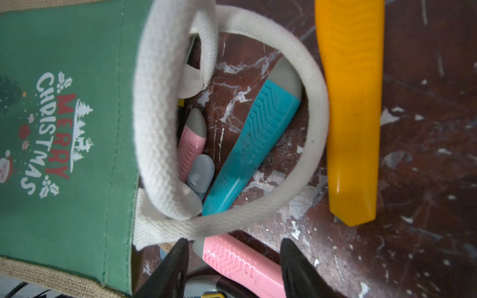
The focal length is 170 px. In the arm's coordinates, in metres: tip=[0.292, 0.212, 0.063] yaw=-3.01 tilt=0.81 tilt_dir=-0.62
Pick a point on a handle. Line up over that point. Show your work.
Handle: at (236, 261)
Going straight down, the gripper lands at: (273, 219)
Offset right in the image ≈ -0.029 m
Offset up in the image ≈ -0.036 m
Image right, in the arm's axes = (cos(yaw), sin(yaw)) = (cos(-3.01), sin(-3.01)) = (-0.991, -0.131)
Image up, in the arm's axes = (-sin(yaw), cos(yaw)) = (0.131, -0.991)
Move = offset right × image right + offset up × image up = -0.029 × (-0.991, -0.131) + (-0.036) × (0.131, -0.991) = (0.024, 0.039) m
Goal = tip + move = (0.292, 0.212) + (0.024, 0.039) = (0.316, 0.251) m
Length of the move = √(0.024² + 0.039²) = 0.046 m
Lined up before the move (within 0.02 m)? 0.046 ≥ 0.02, so no
